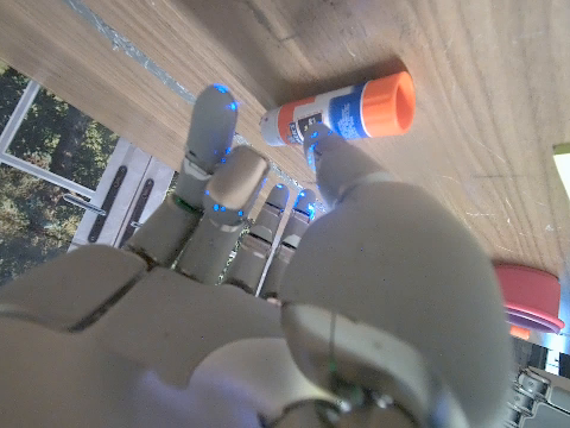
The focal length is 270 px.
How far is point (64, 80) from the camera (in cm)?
32.6
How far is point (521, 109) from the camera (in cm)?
14.0
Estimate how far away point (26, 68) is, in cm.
34.1
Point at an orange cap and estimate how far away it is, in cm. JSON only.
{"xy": [388, 106], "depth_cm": 13.3}
